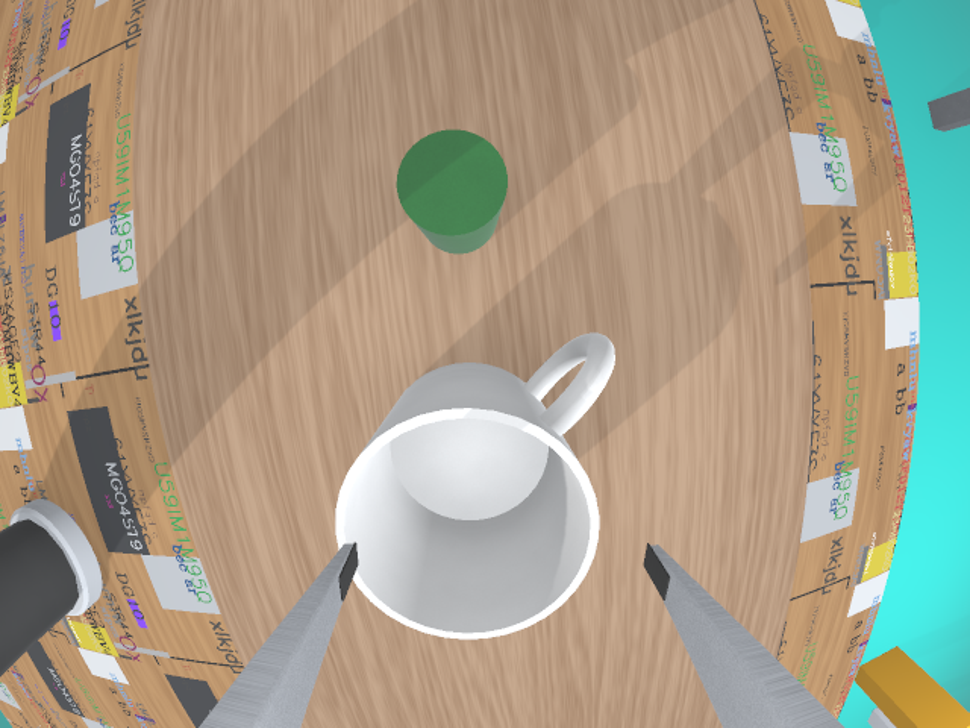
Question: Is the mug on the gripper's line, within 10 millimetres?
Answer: nope

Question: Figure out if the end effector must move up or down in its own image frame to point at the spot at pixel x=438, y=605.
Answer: down

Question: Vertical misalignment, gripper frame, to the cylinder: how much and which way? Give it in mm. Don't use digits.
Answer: up by one hundred thirteen millimetres

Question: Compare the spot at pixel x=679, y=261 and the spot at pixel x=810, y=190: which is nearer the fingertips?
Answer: the spot at pixel x=679, y=261

